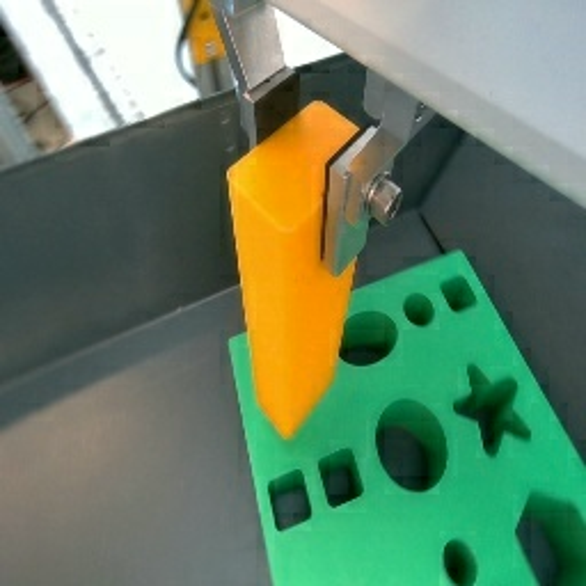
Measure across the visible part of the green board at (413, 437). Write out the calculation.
Real size ~ 23.3 cm
Edge pixels: (253, 467), (553, 412)
Apparent size = sqrt((553 - 253)**2 + (467 - 412)**2) = 305 px
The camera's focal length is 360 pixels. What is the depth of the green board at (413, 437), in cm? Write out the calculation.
Depth = focal length * real size / apparent size = 360 * 23.3 / 305 = 27.5 cm
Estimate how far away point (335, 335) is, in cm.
20.6
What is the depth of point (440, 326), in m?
0.31
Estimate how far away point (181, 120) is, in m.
0.30
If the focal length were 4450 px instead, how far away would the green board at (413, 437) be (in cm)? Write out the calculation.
Depth = focal length * real size / apparent size = 4450 * 23.3 / 305 = 340.0 cm
